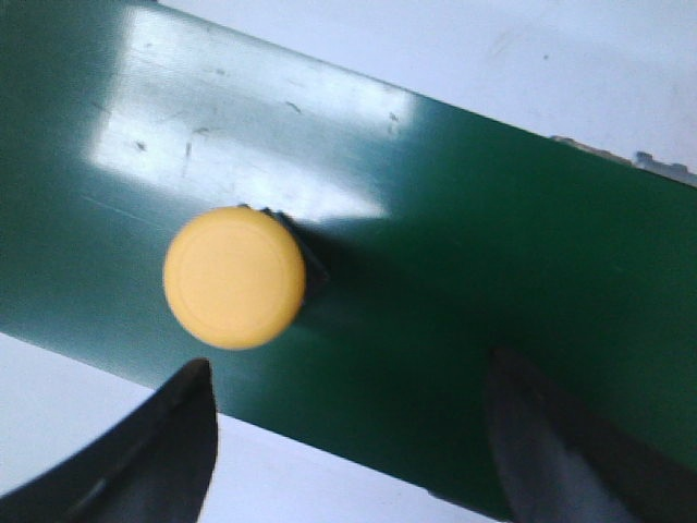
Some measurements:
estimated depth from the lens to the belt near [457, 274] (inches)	8.4
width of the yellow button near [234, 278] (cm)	3.9
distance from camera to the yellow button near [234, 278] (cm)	14.2
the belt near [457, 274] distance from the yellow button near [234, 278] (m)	0.104
